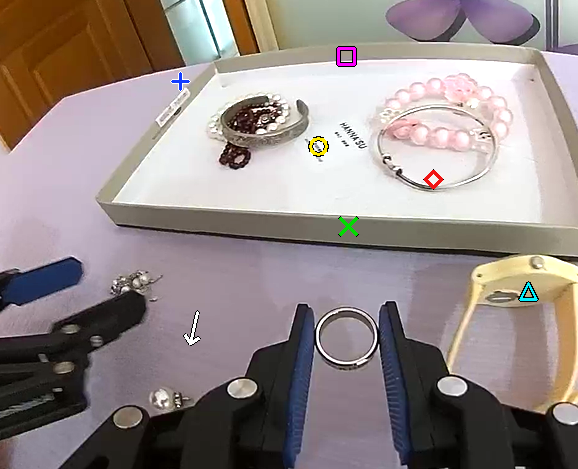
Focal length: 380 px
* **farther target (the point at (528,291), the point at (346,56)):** the point at (346,56)
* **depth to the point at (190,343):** 181 mm
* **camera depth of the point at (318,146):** 250 mm
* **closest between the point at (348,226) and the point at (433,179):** the point at (348,226)
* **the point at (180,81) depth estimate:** 405 mm
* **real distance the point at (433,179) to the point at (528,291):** 94 mm
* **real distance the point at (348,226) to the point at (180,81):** 328 mm
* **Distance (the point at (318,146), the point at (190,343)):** 150 mm
